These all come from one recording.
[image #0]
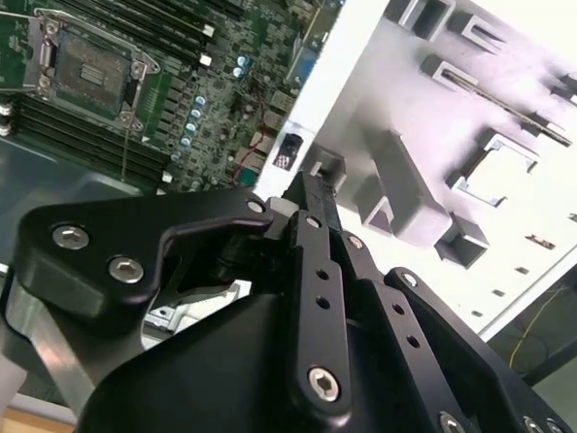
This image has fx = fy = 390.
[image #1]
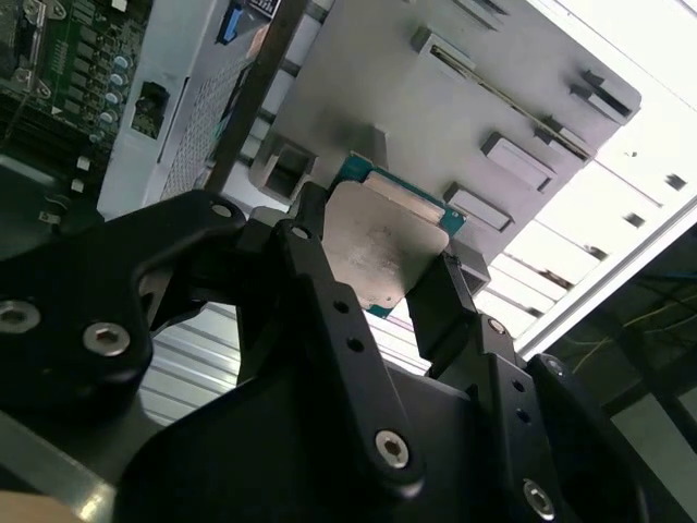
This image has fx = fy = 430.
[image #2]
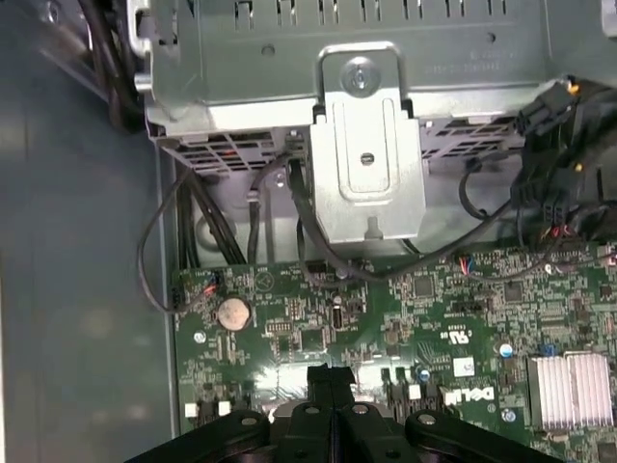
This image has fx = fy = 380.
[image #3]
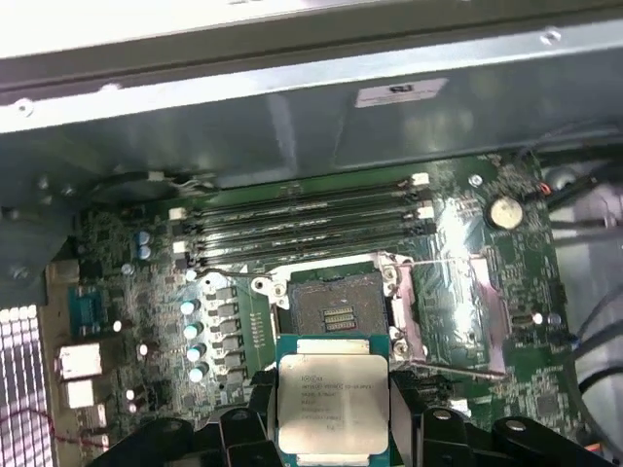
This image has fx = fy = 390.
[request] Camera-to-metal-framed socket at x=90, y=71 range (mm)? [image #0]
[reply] 318 millimetres
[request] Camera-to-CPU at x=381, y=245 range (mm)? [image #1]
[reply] 144 millimetres
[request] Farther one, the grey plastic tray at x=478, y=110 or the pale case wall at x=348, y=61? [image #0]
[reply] the grey plastic tray
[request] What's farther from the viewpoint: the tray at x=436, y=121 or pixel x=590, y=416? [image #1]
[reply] the tray at x=436, y=121
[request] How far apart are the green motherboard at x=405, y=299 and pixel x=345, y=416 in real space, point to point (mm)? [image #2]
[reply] 150 millimetres
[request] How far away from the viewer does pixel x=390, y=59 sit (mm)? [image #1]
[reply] 290 millimetres
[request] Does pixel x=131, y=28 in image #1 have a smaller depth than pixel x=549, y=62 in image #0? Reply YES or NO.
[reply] YES
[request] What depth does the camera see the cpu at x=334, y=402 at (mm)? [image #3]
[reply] 145 millimetres
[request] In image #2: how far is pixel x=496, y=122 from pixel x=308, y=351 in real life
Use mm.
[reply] 171 millimetres
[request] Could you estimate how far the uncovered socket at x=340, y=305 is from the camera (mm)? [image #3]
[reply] 242 millimetres
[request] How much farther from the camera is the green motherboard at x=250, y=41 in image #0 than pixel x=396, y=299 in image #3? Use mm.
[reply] 68 millimetres
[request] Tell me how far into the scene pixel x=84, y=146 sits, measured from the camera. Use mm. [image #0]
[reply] 355 millimetres
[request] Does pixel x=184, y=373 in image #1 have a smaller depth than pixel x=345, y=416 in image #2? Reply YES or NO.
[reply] NO
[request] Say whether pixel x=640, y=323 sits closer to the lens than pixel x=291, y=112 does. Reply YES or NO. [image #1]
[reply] NO
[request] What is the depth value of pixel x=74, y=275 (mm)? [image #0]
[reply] 65 millimetres
